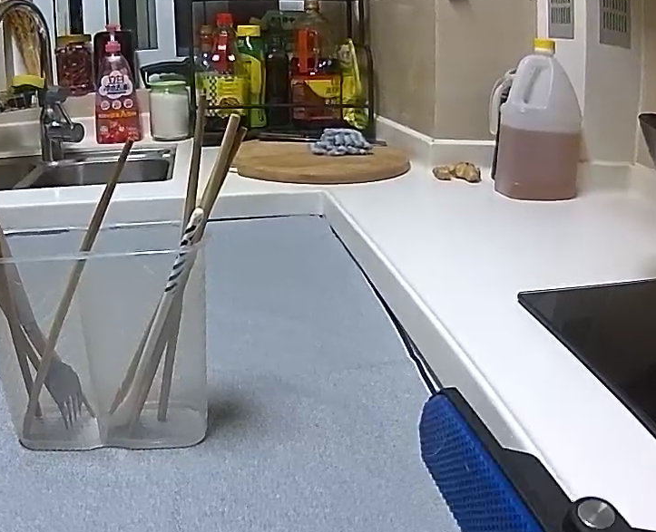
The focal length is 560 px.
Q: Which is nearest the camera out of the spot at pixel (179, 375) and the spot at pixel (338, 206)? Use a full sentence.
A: Checking the spot at pixel (179, 375) against the spot at pixel (338, 206), the one with less depth is the spot at pixel (179, 375).
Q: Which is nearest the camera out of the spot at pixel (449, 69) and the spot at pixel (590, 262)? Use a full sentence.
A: Checking the spot at pixel (449, 69) against the spot at pixel (590, 262), the one with less depth is the spot at pixel (590, 262).
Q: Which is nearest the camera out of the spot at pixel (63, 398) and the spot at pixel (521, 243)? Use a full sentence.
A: Checking the spot at pixel (63, 398) against the spot at pixel (521, 243), the one with less depth is the spot at pixel (63, 398).
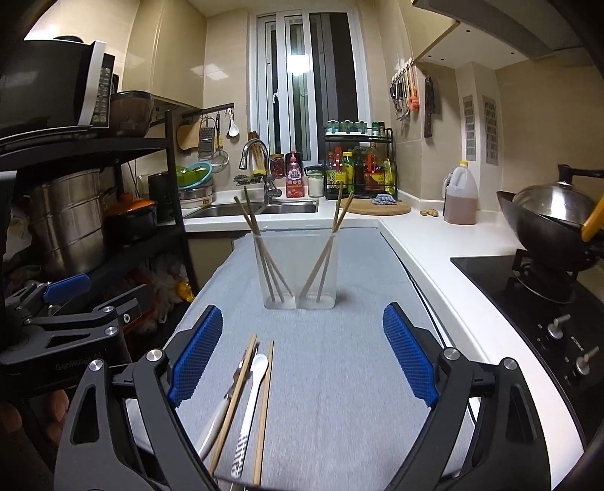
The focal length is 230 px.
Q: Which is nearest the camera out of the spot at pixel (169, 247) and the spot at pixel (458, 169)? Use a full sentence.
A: Checking the spot at pixel (169, 247) against the spot at pixel (458, 169), the one with less depth is the spot at pixel (458, 169).
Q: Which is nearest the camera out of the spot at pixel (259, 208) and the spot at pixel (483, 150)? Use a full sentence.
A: Checking the spot at pixel (259, 208) against the spot at pixel (483, 150), the one with less depth is the spot at pixel (483, 150).
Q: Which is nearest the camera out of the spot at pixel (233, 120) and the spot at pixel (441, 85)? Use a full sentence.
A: Checking the spot at pixel (233, 120) against the spot at pixel (441, 85), the one with less depth is the spot at pixel (441, 85).
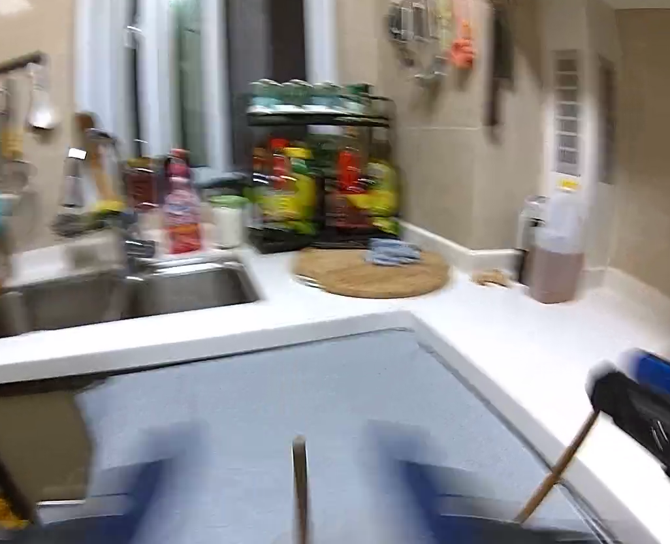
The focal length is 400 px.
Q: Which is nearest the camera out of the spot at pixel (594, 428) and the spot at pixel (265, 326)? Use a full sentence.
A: Checking the spot at pixel (594, 428) against the spot at pixel (265, 326), the one with less depth is the spot at pixel (594, 428).
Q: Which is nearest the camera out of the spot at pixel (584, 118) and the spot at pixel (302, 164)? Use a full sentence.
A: Checking the spot at pixel (584, 118) against the spot at pixel (302, 164), the one with less depth is the spot at pixel (584, 118).
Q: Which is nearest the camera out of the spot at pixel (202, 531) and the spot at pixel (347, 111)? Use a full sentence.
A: Checking the spot at pixel (202, 531) against the spot at pixel (347, 111), the one with less depth is the spot at pixel (202, 531).
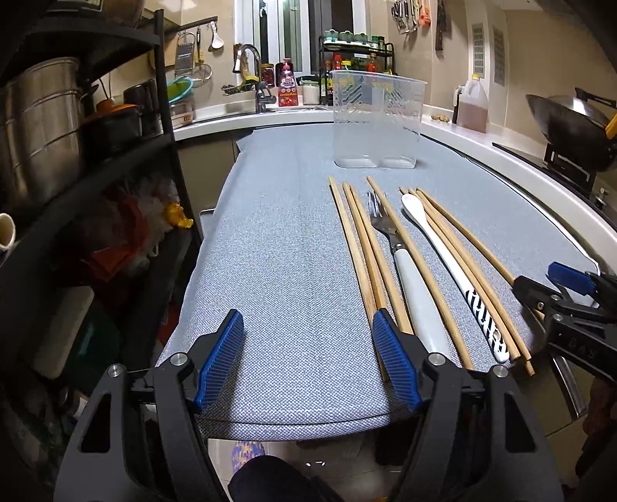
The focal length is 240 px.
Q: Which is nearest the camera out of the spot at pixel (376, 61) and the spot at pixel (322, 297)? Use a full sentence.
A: Checking the spot at pixel (376, 61) against the spot at pixel (322, 297), the one with less depth is the spot at pixel (322, 297).
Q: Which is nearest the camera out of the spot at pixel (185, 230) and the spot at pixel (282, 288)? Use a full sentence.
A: Checking the spot at pixel (185, 230) against the spot at pixel (282, 288), the one with less depth is the spot at pixel (282, 288).
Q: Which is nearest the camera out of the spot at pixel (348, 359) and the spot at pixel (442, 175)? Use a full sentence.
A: Checking the spot at pixel (348, 359) against the spot at pixel (442, 175), the one with less depth is the spot at pixel (348, 359).
